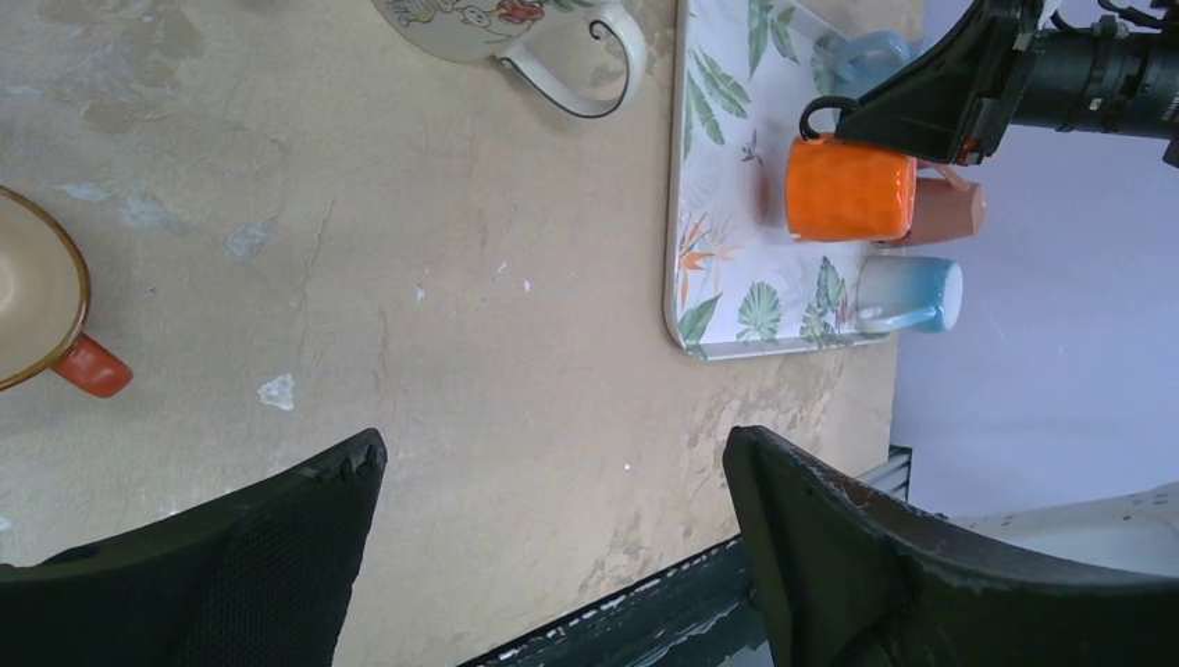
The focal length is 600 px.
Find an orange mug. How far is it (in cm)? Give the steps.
Location: (848, 179)
Edges: (786, 187), (915, 187)
Size in the image = 915 − 786 = 129 px
Actual size ≈ 9.1 cm
Distance from the camera = focal length × actual size / size in the image = 600 × 9.1 / 129 = 42.3 cm
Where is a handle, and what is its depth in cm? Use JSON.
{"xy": [88, 364], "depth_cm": 19.0}
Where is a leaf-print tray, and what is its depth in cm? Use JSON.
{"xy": [759, 288], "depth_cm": 53.8}
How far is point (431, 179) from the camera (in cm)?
31.8
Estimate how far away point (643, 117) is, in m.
0.423
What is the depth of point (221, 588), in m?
0.085
